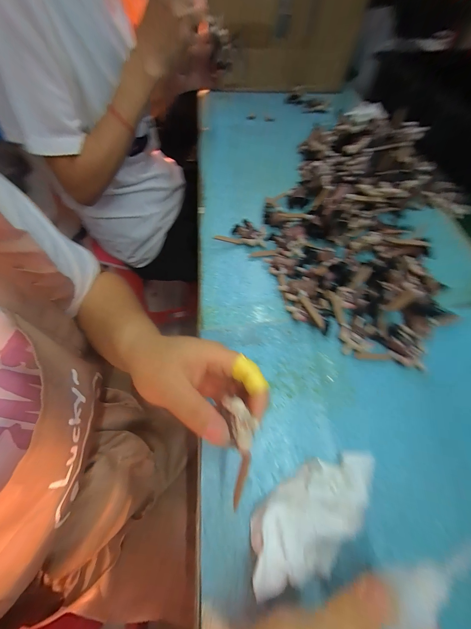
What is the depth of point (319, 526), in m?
0.185
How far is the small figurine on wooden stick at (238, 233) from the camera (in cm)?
36.9
